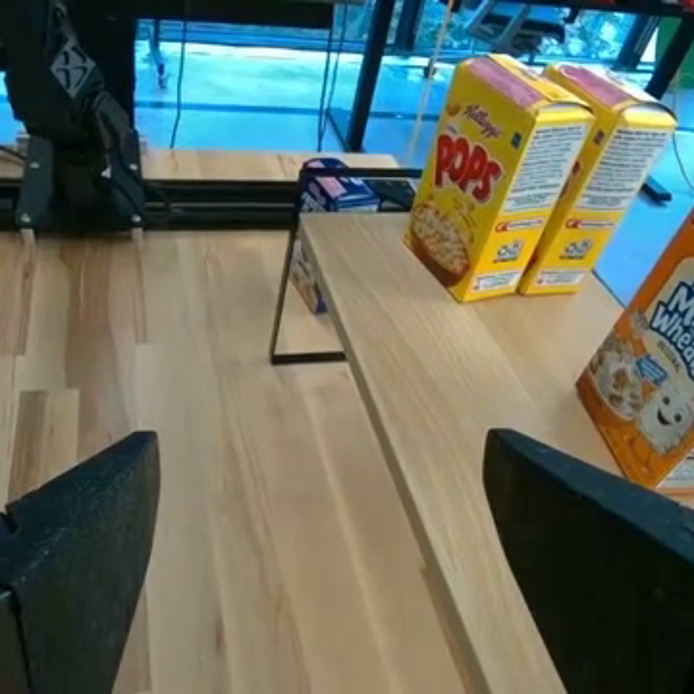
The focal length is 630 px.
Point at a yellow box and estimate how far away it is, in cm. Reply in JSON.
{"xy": [513, 124], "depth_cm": 31.8}
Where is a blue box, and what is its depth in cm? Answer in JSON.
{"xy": [342, 193], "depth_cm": 52.1}
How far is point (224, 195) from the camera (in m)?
0.71
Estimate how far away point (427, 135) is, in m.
2.97
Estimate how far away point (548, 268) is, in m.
0.39
